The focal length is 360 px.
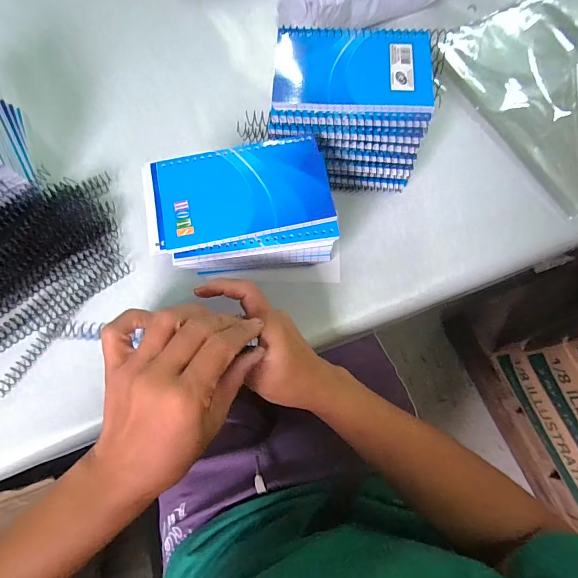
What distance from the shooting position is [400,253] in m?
0.351

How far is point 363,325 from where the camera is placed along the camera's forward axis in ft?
1.126

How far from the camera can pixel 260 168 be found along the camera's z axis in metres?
0.289

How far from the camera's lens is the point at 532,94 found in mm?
378

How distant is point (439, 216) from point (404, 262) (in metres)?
0.065

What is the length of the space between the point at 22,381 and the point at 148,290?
13.5 cm

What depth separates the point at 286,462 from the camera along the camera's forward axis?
42.2 cm

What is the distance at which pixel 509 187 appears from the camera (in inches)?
14.61

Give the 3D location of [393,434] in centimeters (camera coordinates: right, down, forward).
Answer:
(8.5, 11.8, 29.3)

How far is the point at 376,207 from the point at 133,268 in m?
0.253

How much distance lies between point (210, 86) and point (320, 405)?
374 mm

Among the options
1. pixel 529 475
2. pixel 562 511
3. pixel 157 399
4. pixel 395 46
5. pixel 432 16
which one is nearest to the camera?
pixel 157 399

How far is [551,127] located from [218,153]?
13.47 inches

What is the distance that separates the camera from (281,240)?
28.6cm

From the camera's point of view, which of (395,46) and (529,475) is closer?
(395,46)

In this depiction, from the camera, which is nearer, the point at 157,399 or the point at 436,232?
the point at 157,399

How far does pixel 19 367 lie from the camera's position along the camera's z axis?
1.076ft

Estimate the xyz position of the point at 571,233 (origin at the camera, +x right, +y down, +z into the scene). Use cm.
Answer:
(28.5, -5.6, 36.4)

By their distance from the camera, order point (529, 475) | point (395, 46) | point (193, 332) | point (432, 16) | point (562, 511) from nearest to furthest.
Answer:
point (193, 332), point (395, 46), point (432, 16), point (562, 511), point (529, 475)

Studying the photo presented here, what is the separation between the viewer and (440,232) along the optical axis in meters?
0.358

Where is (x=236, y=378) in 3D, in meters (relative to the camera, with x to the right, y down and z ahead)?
(-0.035, 0.060, 0.242)

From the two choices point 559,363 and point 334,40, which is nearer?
point 334,40

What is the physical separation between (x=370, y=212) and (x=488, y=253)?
0.121 metres
